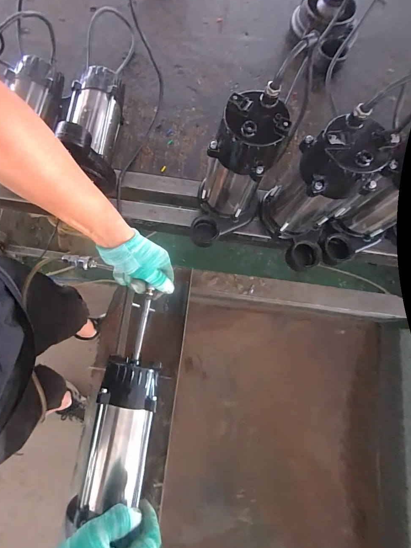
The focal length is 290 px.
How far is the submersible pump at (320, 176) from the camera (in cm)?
45.7
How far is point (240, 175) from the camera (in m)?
0.41
